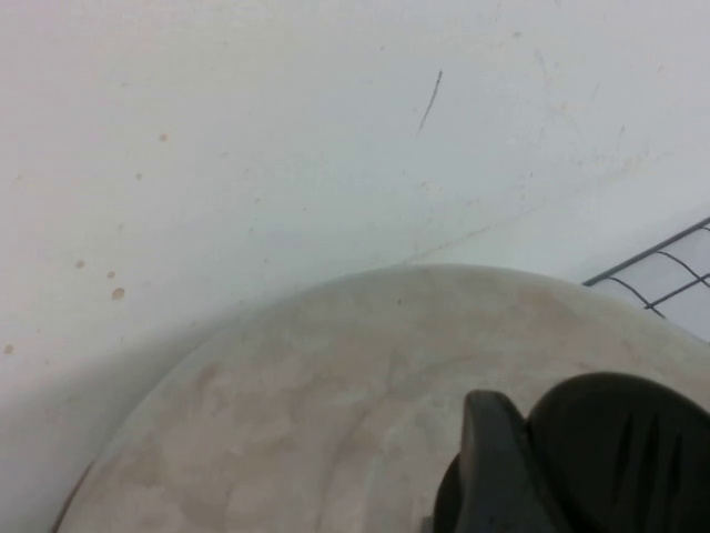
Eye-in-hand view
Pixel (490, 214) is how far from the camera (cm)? 39.5
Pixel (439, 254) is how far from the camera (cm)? 38.9
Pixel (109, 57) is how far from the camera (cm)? 22.4
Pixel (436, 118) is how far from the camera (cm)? 32.9
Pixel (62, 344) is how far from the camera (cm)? 27.2
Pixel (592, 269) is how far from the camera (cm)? 48.7
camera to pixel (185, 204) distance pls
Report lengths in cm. 27.1
